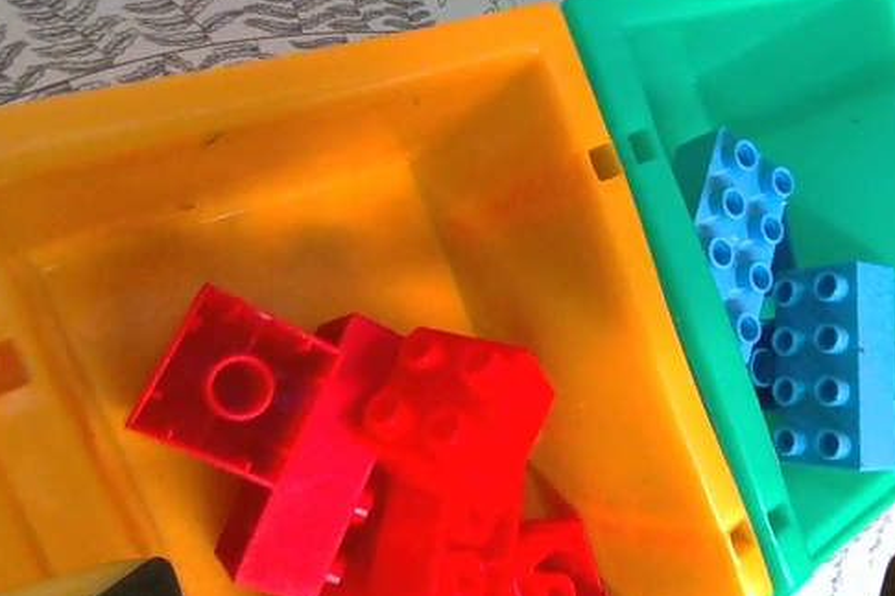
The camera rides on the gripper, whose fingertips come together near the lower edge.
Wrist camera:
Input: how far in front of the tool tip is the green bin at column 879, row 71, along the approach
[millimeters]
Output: roughly 154 mm
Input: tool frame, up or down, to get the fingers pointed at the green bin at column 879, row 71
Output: up
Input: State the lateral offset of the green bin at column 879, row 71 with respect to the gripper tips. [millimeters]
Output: right by 105 mm
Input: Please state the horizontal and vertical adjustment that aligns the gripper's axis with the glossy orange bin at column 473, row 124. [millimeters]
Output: left by 12 mm and up by 40 mm
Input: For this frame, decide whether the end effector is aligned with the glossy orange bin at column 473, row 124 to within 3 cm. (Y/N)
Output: N
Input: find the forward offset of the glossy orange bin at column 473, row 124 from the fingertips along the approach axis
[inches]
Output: roughly 4.2 in
